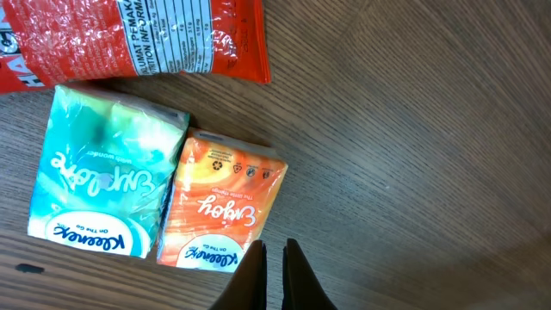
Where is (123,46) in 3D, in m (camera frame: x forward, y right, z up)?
(0.101, -0.056, 0.040)

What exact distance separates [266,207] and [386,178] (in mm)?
101

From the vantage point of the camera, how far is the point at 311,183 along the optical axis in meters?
0.188

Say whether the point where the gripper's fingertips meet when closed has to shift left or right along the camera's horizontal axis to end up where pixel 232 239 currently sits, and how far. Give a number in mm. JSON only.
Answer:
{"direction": "left", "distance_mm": 23}

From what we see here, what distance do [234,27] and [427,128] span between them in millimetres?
153

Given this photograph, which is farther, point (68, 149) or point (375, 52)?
point (375, 52)

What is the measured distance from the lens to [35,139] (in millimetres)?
134

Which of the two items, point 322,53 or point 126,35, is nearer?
point 126,35

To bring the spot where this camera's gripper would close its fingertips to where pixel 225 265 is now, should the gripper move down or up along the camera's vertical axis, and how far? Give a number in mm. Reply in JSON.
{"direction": "down", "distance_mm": 29}

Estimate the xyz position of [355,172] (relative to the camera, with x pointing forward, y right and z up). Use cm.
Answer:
(19.4, 5.5, -1.2)

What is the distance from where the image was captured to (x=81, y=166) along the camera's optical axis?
0.115 m

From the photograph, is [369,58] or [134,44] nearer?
[134,44]

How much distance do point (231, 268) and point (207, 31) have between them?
0.125 m

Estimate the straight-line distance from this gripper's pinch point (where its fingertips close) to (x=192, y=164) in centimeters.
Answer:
6.2

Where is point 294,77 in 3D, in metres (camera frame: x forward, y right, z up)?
(0.157, 0.011, 0.044)

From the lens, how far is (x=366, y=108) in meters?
0.177

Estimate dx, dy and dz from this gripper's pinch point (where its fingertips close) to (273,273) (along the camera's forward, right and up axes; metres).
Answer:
(0.116, -0.001, -0.055)

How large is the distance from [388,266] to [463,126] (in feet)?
0.433

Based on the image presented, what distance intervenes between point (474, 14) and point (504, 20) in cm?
2.5

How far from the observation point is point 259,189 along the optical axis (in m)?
0.146

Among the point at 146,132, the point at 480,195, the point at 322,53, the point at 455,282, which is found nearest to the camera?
the point at 146,132

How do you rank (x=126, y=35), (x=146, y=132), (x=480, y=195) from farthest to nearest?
1. (x=480, y=195)
2. (x=146, y=132)
3. (x=126, y=35)

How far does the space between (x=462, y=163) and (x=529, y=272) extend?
0.215 meters

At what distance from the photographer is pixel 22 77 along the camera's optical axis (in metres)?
0.098

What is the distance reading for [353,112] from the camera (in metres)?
0.176

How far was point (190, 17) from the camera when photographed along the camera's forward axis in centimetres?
10.3

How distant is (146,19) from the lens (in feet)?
0.324
